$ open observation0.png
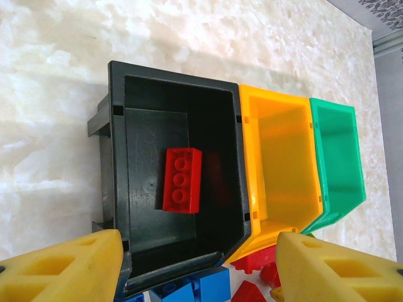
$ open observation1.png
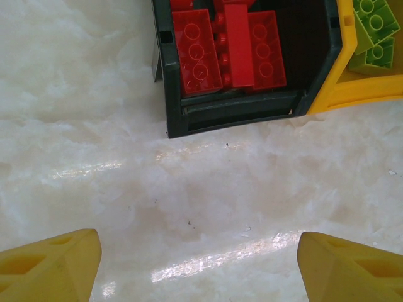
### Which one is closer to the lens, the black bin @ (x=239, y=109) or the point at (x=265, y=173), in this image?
The black bin @ (x=239, y=109).

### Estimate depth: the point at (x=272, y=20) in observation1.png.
20.9 cm.

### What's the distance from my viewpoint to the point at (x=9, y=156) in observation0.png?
19.2 cm.

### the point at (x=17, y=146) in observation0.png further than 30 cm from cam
No.

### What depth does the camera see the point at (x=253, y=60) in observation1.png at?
20.8 cm.

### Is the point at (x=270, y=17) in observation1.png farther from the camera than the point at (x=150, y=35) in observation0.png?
No.

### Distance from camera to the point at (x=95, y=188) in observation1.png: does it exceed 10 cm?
Yes.

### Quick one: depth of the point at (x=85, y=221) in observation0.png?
21.8 cm.

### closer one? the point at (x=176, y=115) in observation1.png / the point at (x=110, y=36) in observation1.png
The point at (x=176, y=115) in observation1.png.

